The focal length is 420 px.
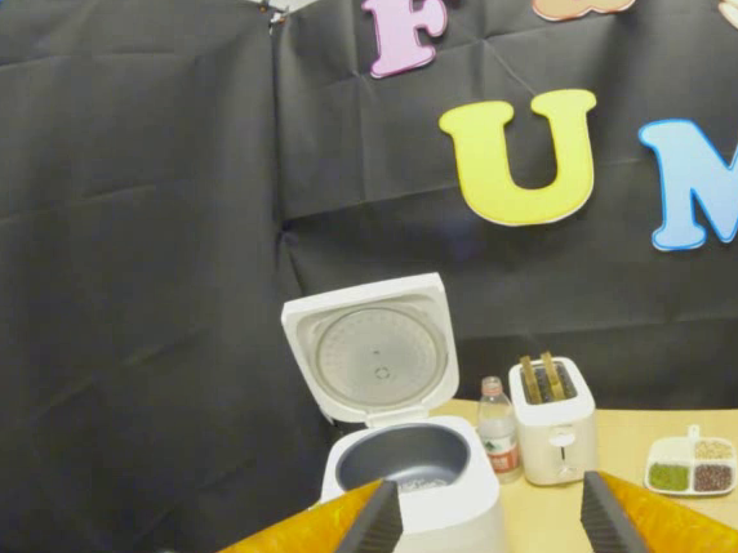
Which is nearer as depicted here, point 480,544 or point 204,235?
point 480,544

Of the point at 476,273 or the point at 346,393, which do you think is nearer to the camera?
the point at 346,393

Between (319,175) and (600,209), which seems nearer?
(600,209)

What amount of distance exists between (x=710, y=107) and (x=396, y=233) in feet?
2.80

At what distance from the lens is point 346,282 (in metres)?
1.20

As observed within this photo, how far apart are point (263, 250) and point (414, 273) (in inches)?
18.23

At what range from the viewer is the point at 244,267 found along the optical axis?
1148 millimetres

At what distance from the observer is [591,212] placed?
2.627 ft

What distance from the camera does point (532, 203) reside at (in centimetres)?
86.8

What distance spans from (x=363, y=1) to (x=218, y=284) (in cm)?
106.5

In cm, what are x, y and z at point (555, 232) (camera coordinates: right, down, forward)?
(41.6, -11.9, 85.8)

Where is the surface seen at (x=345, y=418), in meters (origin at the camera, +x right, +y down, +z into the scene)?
(-0.055, 0.287, 0.710)

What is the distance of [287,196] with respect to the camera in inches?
50.35

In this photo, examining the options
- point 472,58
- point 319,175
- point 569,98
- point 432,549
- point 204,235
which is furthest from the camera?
point 319,175

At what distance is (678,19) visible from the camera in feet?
1.85

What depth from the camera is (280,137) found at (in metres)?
1.29

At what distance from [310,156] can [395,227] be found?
0.40m

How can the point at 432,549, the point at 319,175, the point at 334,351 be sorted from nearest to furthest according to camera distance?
the point at 432,549
the point at 334,351
the point at 319,175

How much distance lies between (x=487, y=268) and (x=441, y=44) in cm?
70.8

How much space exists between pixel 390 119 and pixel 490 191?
37.9 cm

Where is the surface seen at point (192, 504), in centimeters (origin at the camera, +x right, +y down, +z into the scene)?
(-50.7, 62.6, 84.0)

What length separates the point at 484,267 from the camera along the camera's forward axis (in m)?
0.97

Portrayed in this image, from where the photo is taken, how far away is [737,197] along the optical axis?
23.10 inches
